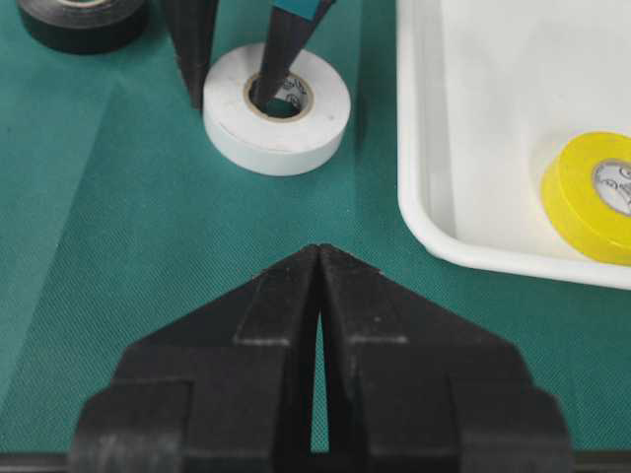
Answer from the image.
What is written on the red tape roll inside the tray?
The tape roll inside the tray is yellow, not red.
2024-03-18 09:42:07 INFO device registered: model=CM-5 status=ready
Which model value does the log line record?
The log line records the model as CM-5.
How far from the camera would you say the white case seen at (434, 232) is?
I'd say 27.8 centimetres.
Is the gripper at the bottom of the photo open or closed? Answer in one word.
Closed
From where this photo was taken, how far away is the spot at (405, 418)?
It's 7.1 centimetres away.
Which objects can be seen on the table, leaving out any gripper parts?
Tape rolls and a white tray
